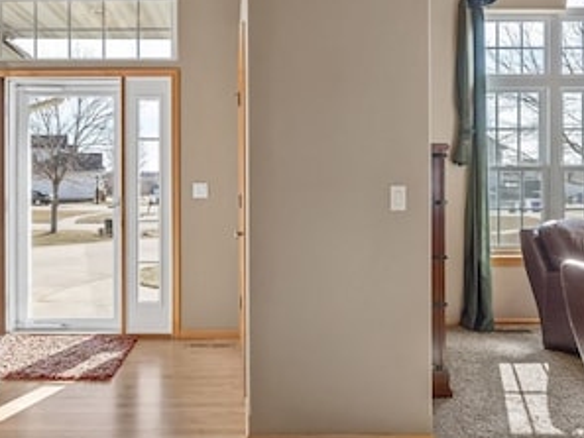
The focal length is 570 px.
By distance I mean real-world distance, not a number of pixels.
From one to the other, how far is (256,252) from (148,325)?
7.30ft

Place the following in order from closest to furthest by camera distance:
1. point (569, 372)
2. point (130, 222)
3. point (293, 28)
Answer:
point (293, 28), point (569, 372), point (130, 222)

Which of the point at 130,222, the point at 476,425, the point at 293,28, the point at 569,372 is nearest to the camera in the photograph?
the point at 293,28

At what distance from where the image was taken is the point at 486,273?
4.68 metres

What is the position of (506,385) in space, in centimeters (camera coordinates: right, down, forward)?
(120, 94, 343)

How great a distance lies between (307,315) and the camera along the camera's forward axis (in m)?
2.53

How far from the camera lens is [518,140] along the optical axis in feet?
16.4

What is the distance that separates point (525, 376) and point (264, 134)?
2286 mm

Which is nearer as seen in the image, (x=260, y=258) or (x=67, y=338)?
(x=260, y=258)

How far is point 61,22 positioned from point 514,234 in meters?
4.09

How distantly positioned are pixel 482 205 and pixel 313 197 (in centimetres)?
258

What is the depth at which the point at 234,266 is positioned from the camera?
14.3ft

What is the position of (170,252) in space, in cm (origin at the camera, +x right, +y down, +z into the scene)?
(-95, 25, 435)

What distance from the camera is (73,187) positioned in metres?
4.33

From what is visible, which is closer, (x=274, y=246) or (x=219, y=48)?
(x=274, y=246)

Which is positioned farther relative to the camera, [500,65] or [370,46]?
[500,65]

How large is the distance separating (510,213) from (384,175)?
288 cm

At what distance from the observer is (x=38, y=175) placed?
14.1ft

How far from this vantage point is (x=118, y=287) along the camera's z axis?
437cm

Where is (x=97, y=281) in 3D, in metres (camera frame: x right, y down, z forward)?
(-1.54, 0.49, 4.40)

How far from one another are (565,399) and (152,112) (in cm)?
326

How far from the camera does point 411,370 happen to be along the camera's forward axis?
2581mm

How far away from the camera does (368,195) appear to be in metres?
2.53
